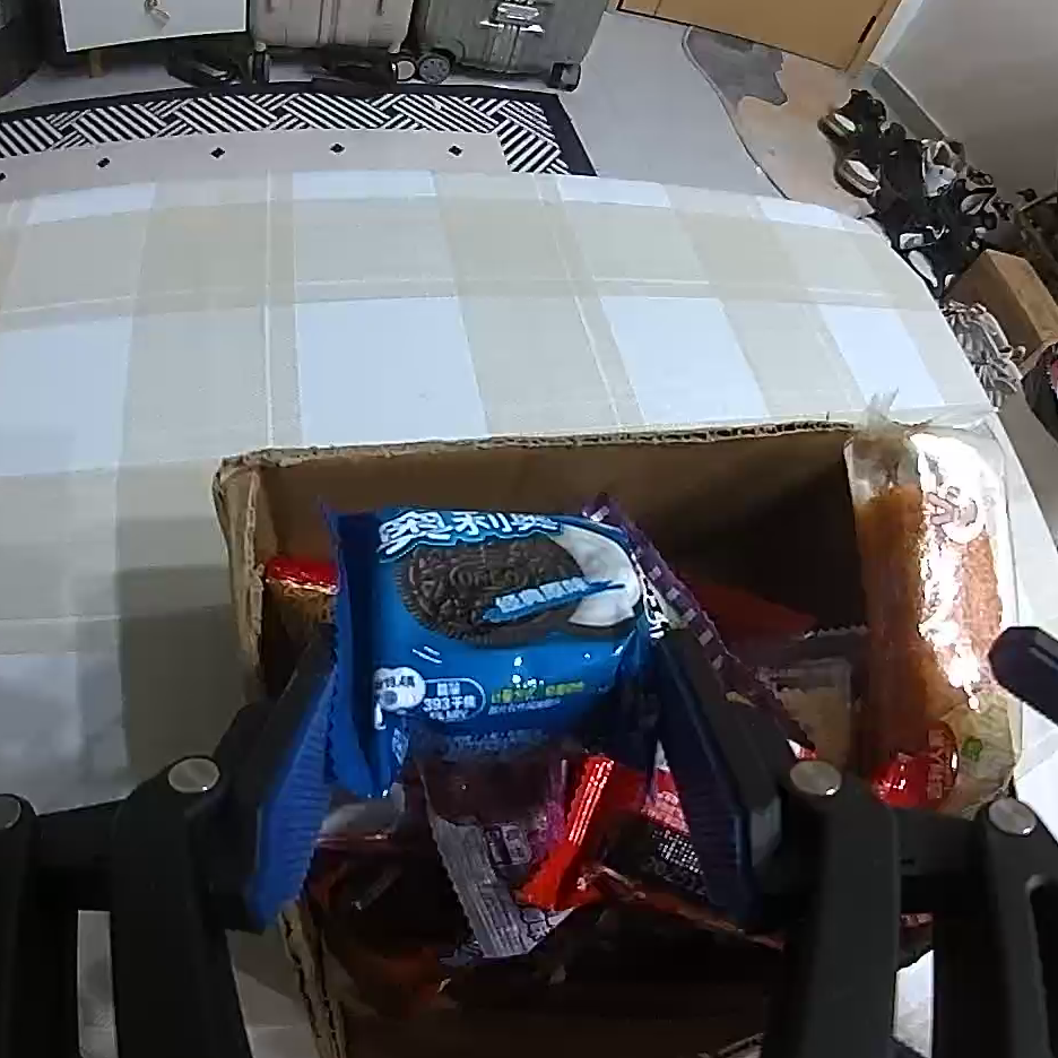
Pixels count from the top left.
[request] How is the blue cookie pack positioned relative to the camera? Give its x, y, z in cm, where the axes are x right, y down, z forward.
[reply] [-0.4, 2.6, 10.5]
